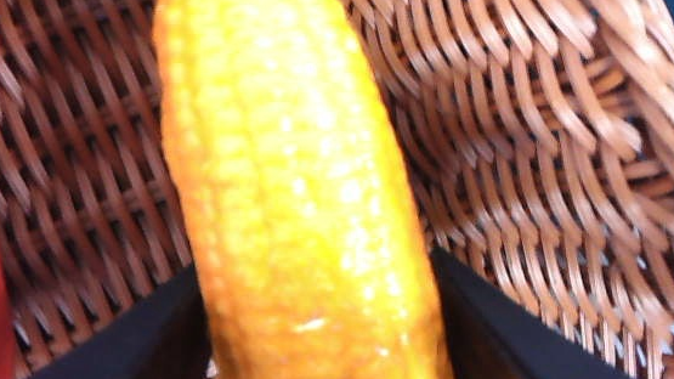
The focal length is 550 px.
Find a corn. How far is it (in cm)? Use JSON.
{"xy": [285, 160], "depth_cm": 8.9}
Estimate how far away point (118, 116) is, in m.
0.132
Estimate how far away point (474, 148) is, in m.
0.128
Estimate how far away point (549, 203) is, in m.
0.120
